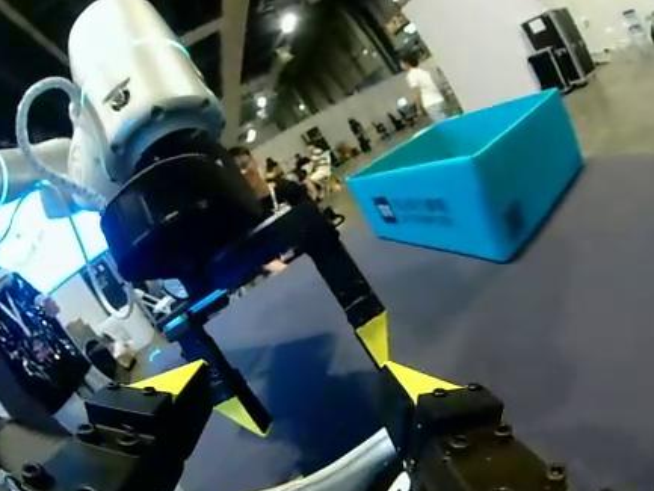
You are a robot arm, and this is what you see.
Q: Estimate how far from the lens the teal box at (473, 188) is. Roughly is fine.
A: 34 centimeters
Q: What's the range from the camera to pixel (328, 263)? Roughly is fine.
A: 18 centimeters
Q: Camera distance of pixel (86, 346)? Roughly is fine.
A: 265 centimeters
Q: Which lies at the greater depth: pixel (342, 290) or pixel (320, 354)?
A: pixel (320, 354)
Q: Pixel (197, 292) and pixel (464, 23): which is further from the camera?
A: pixel (464, 23)
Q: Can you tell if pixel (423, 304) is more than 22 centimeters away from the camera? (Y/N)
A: Y
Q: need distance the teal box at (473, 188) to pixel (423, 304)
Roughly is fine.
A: 16 centimeters
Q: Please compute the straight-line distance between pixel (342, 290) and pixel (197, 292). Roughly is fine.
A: 9 centimeters
